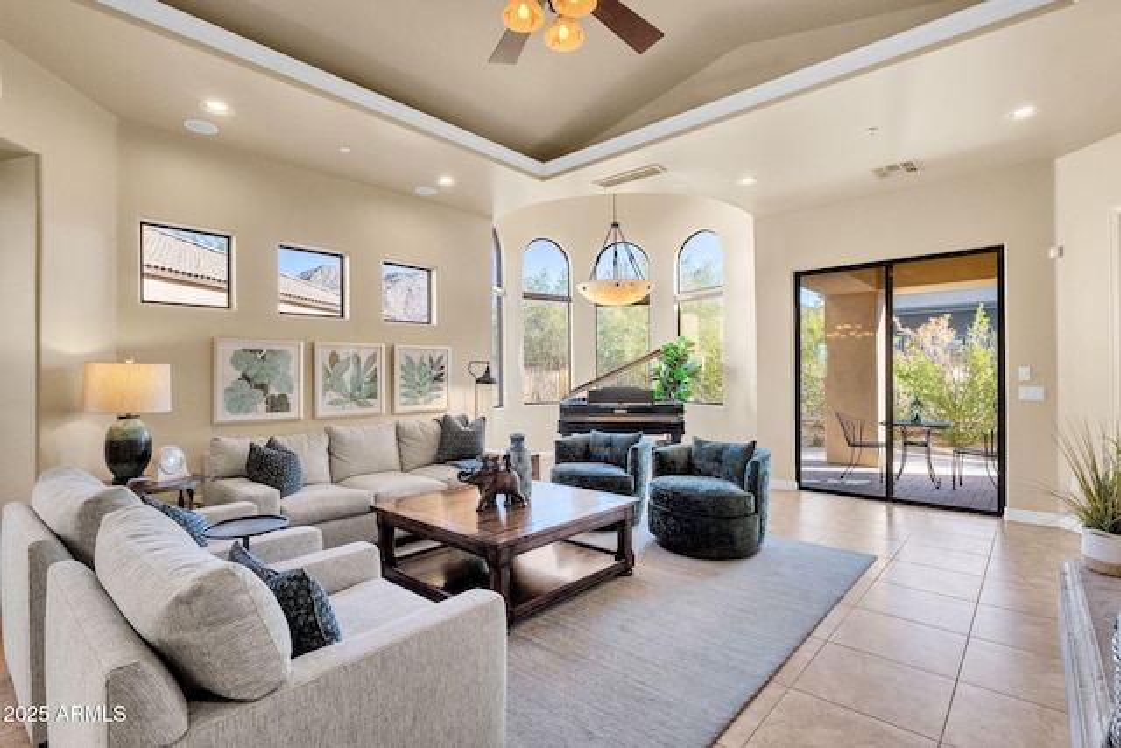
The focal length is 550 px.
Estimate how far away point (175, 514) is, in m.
2.244
